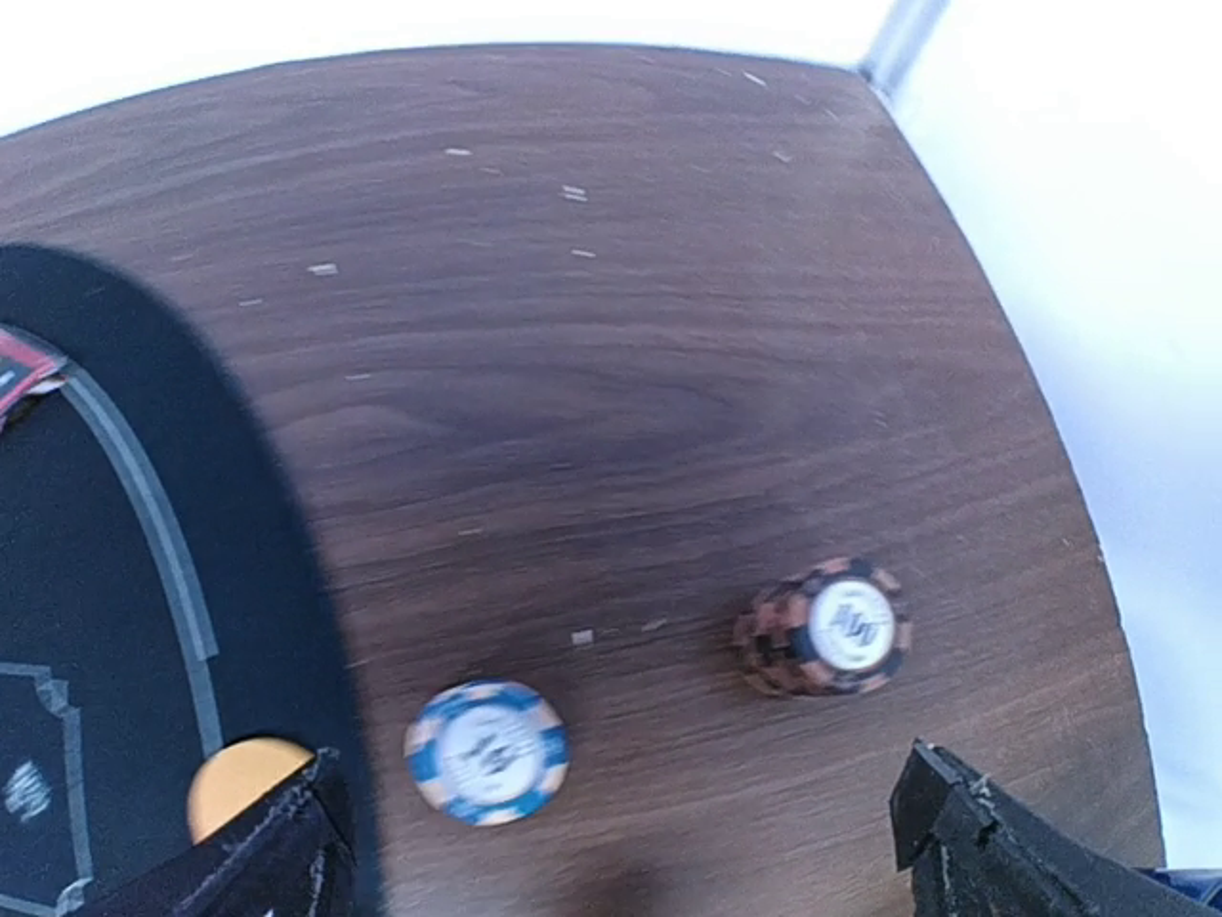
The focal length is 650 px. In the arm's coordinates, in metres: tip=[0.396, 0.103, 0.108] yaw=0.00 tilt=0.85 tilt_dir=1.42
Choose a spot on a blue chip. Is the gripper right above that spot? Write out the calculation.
Blue chip: pixel (485, 753)
Spot straight below the gripper: (578, 768)
Gap right in the image ~ -0.027 m
Gap up in the image ~ 0.005 m
Image right, in the arm's axes = (cos(yaw), sin(yaw)) = (cos(0.00), sin(0.00)) = (1.000, 0.000)
Image up, in the arm's axes = (-sin(yaw), cos(yaw)) = (0.000, 1.000)
Move = gap right * image right + gap up * image up = -0.027 * (1.000, 0.000) + 0.005 * (0.000, 1.000) = (-0.027, 0.005) m
Goal = tip + move = (0.396, 0.103) + (-0.027, 0.005) = (0.369, 0.108) m
Length of the move = sqrt((-0.027)**2 + 0.005**2) = 0.027 m
Lined up (within 0.02 m)? 0.027 >= 0.02, so no
